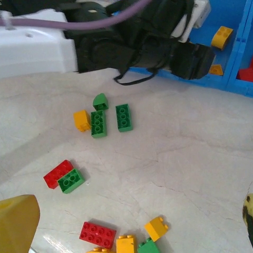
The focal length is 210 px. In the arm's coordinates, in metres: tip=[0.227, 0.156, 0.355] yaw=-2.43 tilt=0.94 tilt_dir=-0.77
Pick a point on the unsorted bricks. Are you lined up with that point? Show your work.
Unsorted bricks: at (98, 124)
Spot straight below the gripper: (163, 226)
Gap right in the image: about -0.143 m
Gap up in the image: about 0.226 m
Image right, in the arm's axes = (cos(yaw), sin(yaw)) = (cos(-2.43), sin(-2.43)) = (-0.757, -0.653)
Image up, in the arm's axes = (-sin(yaw), cos(yaw)) = (0.653, -0.757)
Move = gap right * image right + gap up * image up = -0.143 * (-0.757, -0.653) + 0.226 * (0.653, -0.757) = (0.256, -0.078) m
Goal = tip + move = (0.227, 0.156) + (0.256, -0.078) = (0.483, 0.078) m
Distance to move = sqrt(0.256^2 + (-0.078)^2) = 0.268 m
Lined up (within 0.02 m)? 0.268 >= 0.02, so no
